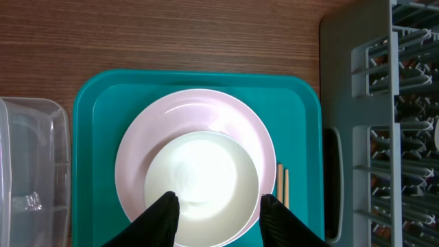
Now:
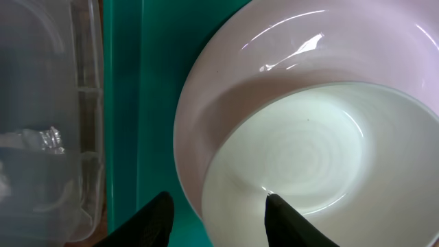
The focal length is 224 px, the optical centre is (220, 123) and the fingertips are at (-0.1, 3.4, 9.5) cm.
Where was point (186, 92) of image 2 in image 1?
[122, 157]
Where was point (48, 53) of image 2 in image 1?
[36, 147]
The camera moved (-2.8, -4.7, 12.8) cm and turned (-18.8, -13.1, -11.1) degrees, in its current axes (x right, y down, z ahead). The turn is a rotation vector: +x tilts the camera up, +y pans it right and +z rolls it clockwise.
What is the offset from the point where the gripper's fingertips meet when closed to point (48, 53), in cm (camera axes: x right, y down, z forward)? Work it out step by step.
Same point in image 1: (36, 147)
Lens distortion: small
Corrected for the turn = (36, 147) rotated by (18.8, 13.1, 11.1) degrees = (110, 46)
Parallax in x = 110 - 48 = 62 px
Pixels from centre = 110 - 220 = -110 px
Depth = (focal length · move right - pixels from centre · move ahead) / parallax = (224 · (-2.8) - (-110) · 12.8) / 62 = (-627.2 - (-1408)) / 62 = 780.8 / 62 = 12.6 cm
Right of the camera = (x - centre x) · depth / focal length = (48 - 220) · 12.6 / 224 = -9.7 cm
Down from the camera = (y - centre y) · depth / focal length = (53 - 123) · 12.6 / 224 = -3.9 cm
From the fingertips = (right, down, depth) - fingertips = (-9.7, -3.9, 12.6) - (-0.1, 3.4, 9.5) = (-9.6, -7.3, 3.1) cm
Between the fingers? no
